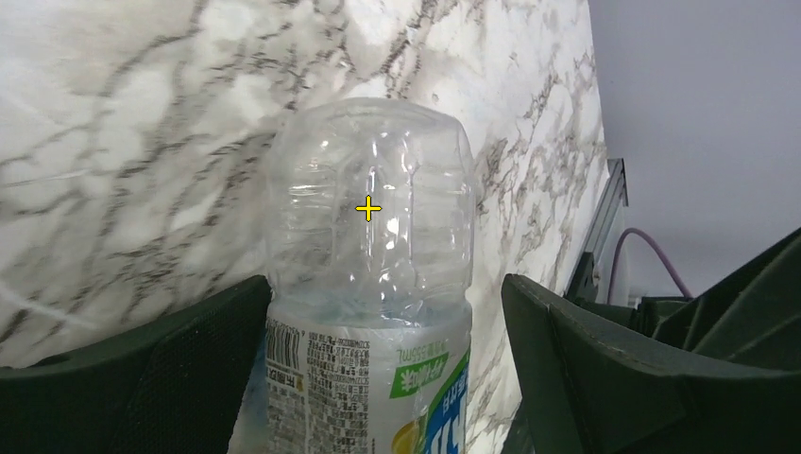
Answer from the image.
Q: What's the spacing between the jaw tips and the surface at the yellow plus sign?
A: Distance from the claw tips to the surface at the yellow plus sign is estimated at 28 millimetres.
